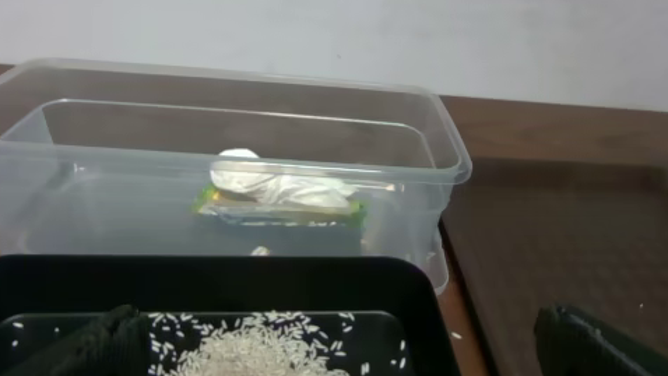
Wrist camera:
Q: Is the green-and-orange wrapper at (288, 210) positioned less than 3.2in from the arm's fingertips?
A: nope
Q: how much further forward from fingertips to the white scrap at (270, 183)
(Unit: inches) Digits only.
A: 6.4
Q: How far across, left or right, is the white scrap at (270, 183) from the jaws, in inches? Digits only. Positive means right.
A: -1.6
